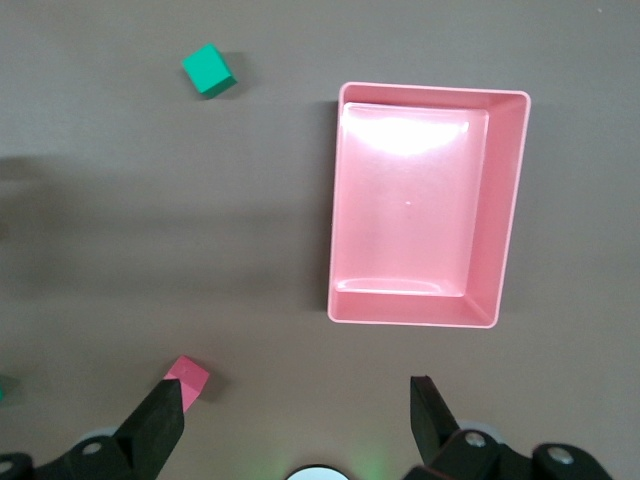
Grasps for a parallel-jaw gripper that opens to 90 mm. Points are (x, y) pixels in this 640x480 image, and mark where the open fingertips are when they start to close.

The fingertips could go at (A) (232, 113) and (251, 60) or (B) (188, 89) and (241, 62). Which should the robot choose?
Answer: B

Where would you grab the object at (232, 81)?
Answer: [[192, 86], [234, 60]]

